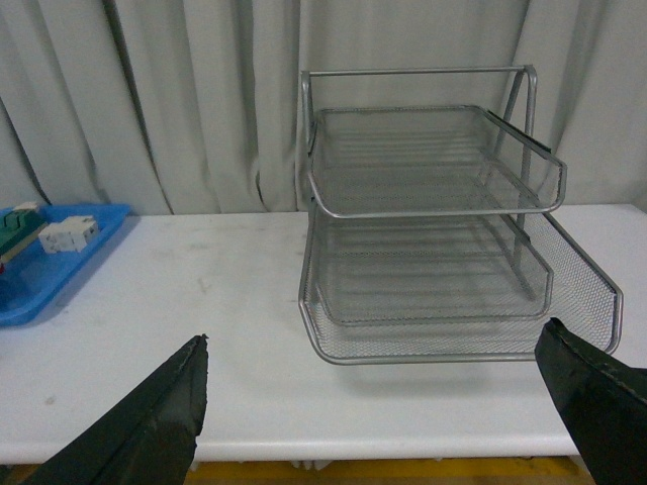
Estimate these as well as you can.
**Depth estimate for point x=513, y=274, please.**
55.7 centimeters.

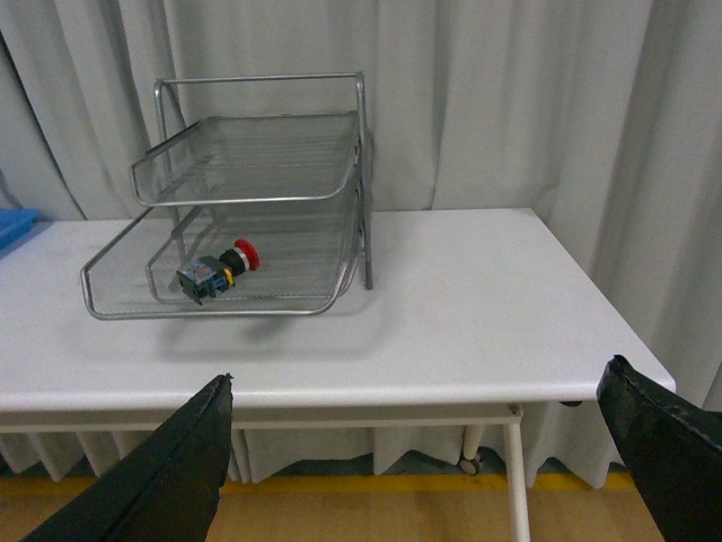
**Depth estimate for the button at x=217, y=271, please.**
44.5 centimeters.

